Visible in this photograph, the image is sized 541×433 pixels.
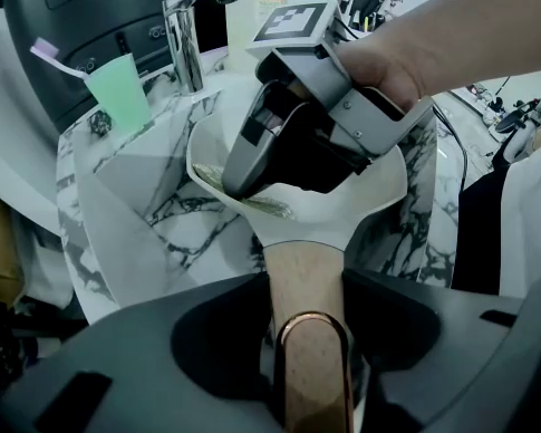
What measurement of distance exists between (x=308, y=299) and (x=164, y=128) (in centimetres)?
27.6

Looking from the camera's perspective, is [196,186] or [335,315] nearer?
[335,315]

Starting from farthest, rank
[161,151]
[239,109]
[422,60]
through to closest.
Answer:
[239,109], [161,151], [422,60]

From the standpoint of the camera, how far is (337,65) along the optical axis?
7.4 cm

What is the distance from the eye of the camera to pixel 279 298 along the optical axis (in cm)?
8.9

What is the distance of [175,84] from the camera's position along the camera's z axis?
0.234 m

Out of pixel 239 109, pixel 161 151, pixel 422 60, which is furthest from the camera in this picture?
pixel 239 109

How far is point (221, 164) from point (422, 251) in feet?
0.912

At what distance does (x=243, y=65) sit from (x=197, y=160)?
0.748ft

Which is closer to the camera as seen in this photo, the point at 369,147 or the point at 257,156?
the point at 369,147

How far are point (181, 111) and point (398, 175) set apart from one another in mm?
330

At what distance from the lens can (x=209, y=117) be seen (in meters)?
0.241

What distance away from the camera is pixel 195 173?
163mm

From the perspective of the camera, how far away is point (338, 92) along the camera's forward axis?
0.086 meters

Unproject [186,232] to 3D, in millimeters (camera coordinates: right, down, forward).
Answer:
(-138, 29, 275)

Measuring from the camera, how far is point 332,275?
96 millimetres

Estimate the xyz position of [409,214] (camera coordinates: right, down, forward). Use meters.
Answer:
(0.132, 0.002, 0.129)

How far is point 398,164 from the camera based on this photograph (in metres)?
0.194

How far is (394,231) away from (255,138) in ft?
0.527

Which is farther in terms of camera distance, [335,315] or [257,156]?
[257,156]

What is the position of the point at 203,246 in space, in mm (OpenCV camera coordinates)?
(-105, 47, 263)

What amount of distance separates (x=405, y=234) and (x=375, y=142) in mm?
88

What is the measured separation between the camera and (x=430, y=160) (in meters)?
0.131
